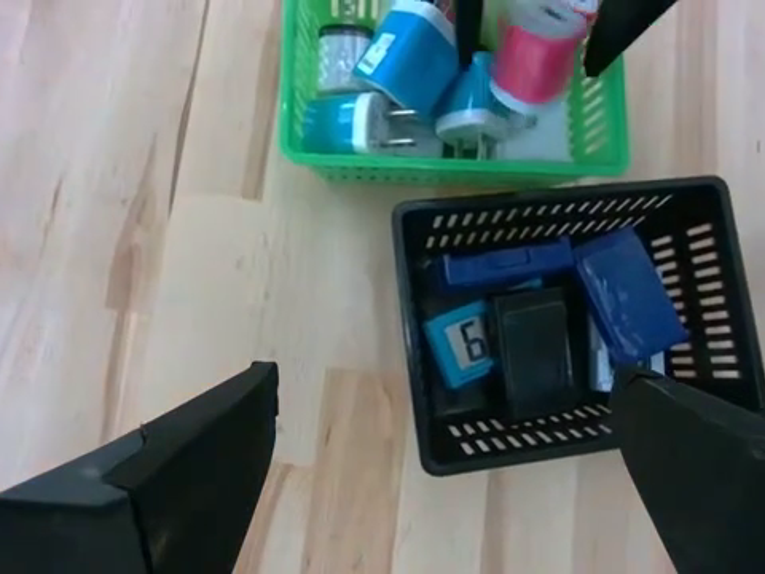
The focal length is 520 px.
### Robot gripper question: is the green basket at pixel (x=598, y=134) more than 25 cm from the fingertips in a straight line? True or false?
False

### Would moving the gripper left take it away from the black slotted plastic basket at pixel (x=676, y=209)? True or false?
True

